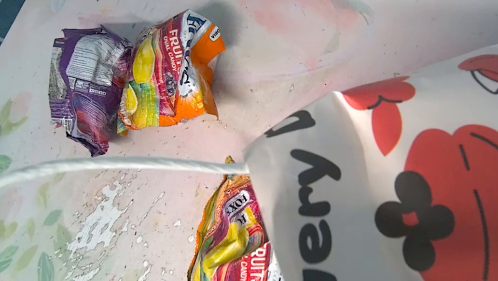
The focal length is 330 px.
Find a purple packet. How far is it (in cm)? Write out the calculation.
Position in the image: (89, 61)
Opposite edges: (70, 137), (98, 27)
Apparent size = √((98 - 70)² + (137 - 27)²) = 114 px
Actual size ≈ 12.4 cm
Distance = focal length × actual size / apparent size = 330 × 12.4 / 114 = 35.9 cm
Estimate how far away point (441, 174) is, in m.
0.109
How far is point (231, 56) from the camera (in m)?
0.389
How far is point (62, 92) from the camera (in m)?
0.388
